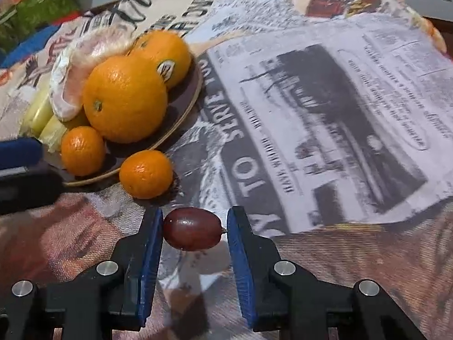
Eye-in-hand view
| the dark red oval fruit depth from viewpoint (centimetres) | 11.9 |
| the large orange @ (125,94) width, estimated (centimetres) | 6.2 |
| the large orange @ (125,94) z-depth (centimetres) | 18.3 |
| farther item, the plate vs the newspaper-print cloth | plate |
